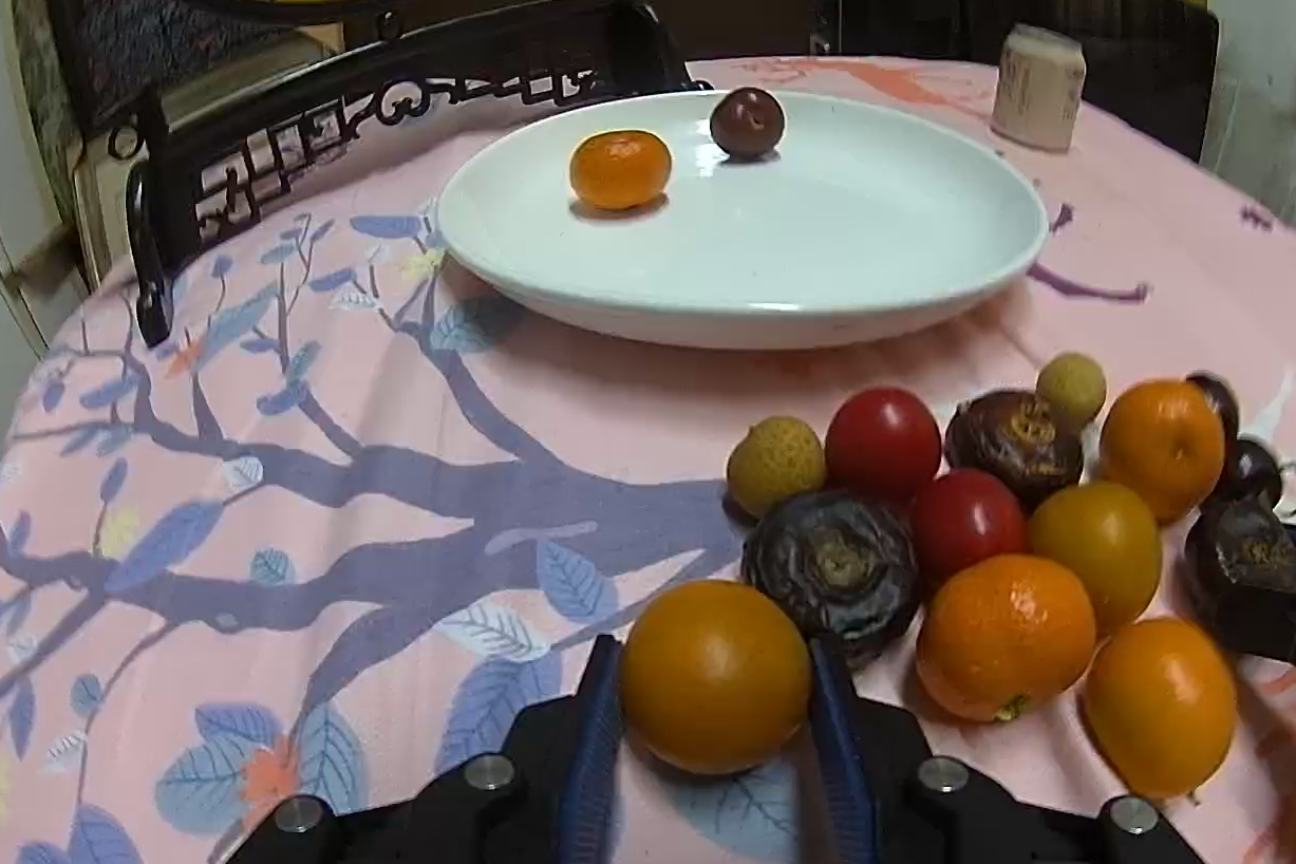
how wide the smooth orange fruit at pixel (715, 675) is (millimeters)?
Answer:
It measures about 33mm.
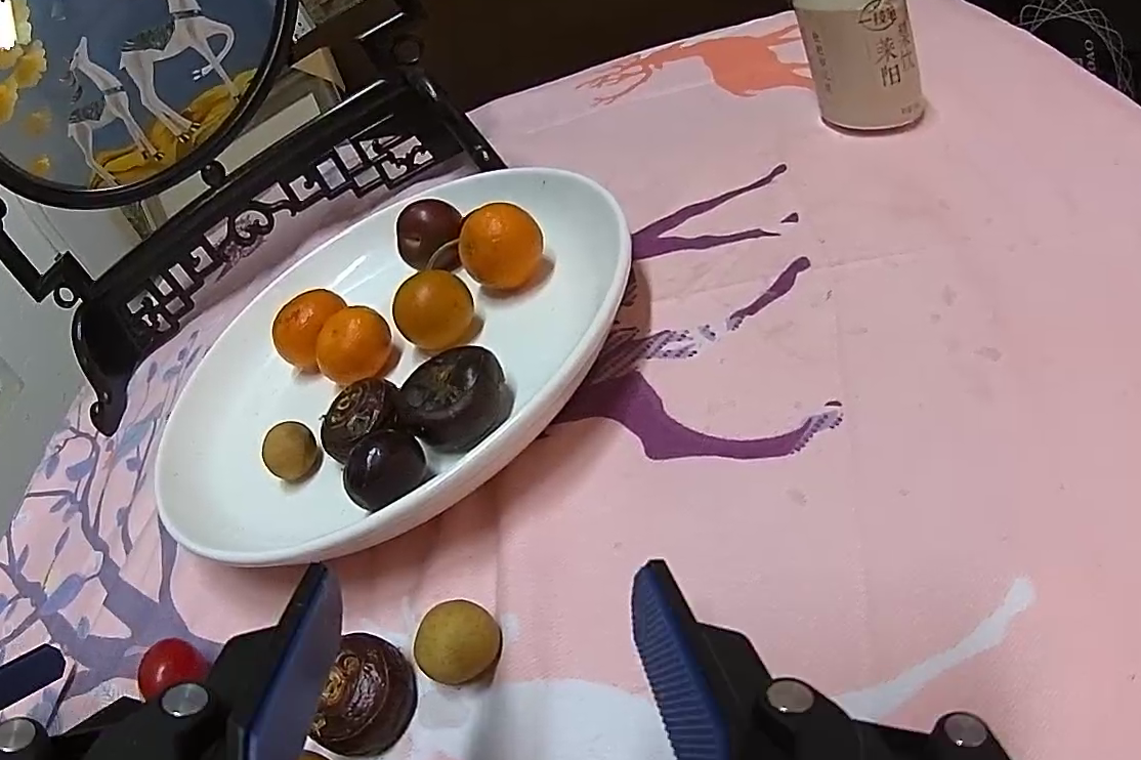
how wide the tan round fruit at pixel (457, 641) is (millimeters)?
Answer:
It measures about 24mm.
